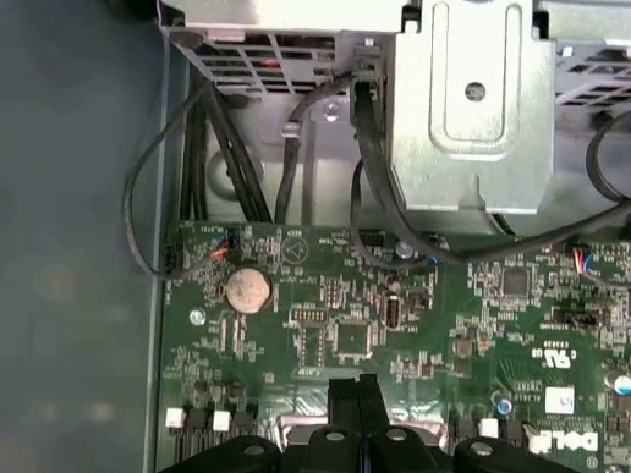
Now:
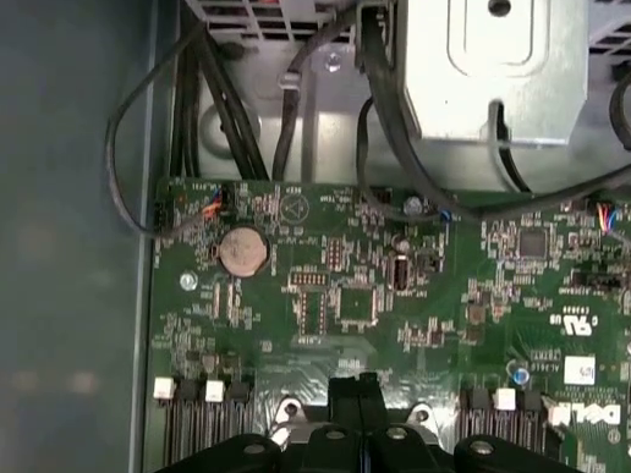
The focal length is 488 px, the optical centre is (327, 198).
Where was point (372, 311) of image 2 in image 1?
[367, 345]
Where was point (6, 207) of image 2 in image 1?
[43, 272]
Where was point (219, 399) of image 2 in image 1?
[225, 428]
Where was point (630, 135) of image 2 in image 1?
[604, 183]
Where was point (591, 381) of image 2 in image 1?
[570, 411]
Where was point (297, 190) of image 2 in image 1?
[298, 232]
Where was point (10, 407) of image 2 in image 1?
[44, 446]
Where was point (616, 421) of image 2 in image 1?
[594, 447]
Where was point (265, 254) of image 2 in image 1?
[268, 293]
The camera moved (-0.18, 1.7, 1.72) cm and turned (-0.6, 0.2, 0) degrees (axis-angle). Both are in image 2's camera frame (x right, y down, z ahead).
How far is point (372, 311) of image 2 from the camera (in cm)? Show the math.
Match in image 1: (367, 345)
Lens distortion: small
With the camera's turn undone = (367, 345) rotated by (0.6, -0.2, 0) degrees = (365, 339)
Shift in y = 339 - 311 = 28 px
Pixels from centre = 339 - 198 = 141 px
Depth = (focal length × move down - pixels from centre × move ahead) / shift = (488 × 1.7 - 141 × 1.72) / 28 = (829.6 - 242.52) / 28 = 587.08 / 28 = 21.0 cm
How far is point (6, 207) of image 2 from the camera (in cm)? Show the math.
Match in image 1: (43, 272)
Lens distortion: small
With the camera's turn undone = (43, 272) rotated by (0.6, -0.2, 0) degrees = (41, 267)
Shift in y = 267 - 207 = 60 px
Pixels from centre = 267 - 198 = 69 px
Depth = (focal length × move down - pixels from centre × move ahead) / shift = (488 × 1.7 - 69 × 1.72) / 60 = (829.6 - 118.68) / 60 = 710.92 / 60 = 11.8 cm
